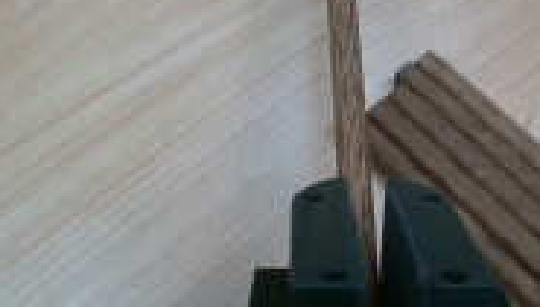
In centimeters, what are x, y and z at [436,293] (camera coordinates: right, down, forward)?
(2.0, 1.7, 7.5)

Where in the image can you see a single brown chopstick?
(340, 39)

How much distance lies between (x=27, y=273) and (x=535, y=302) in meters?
0.119

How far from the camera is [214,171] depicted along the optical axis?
16.4cm

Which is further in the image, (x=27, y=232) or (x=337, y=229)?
(x=27, y=232)

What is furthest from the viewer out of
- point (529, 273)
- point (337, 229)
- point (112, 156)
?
point (112, 156)

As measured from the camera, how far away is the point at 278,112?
0.562 feet

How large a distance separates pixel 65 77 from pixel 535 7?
13.6 cm

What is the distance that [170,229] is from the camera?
0.156m

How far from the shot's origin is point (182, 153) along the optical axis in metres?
0.167

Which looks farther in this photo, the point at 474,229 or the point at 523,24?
the point at 523,24

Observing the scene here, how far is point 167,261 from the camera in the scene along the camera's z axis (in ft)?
0.500

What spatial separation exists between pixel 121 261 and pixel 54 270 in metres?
0.016

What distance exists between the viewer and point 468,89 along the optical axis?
0.547ft

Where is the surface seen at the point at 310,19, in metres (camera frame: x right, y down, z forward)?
(0.012, -0.038, 0.186)

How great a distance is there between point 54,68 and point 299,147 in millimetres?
72

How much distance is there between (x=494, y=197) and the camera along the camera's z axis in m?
0.152

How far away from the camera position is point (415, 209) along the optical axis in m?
0.095
